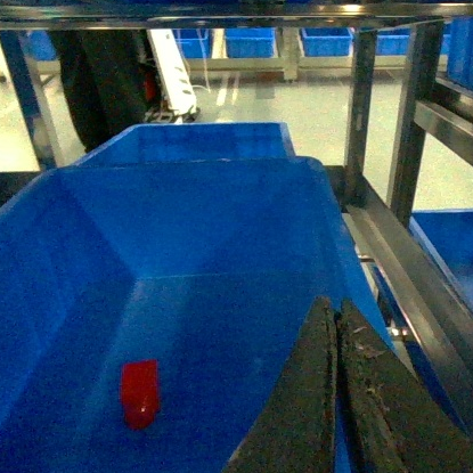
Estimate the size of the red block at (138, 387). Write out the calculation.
Physical size: about 5.7 cm
Opposite edges: (137, 361), (142, 428)
Apparent size = sqrt((142 - 137)^2 + (428 - 361)^2) = 67 px
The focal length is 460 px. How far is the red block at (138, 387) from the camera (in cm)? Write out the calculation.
Distance from the camera = focal length * physical size / apparent size = 460 * 5.7 / 67 = 39.1 cm
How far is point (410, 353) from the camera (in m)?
0.579
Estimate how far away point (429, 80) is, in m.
0.891
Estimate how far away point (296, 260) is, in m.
0.620
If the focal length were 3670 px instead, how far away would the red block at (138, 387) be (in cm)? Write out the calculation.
Distance from the camera = focal length * physical size / apparent size = 3670 * 5.7 / 67 = 312.2 cm
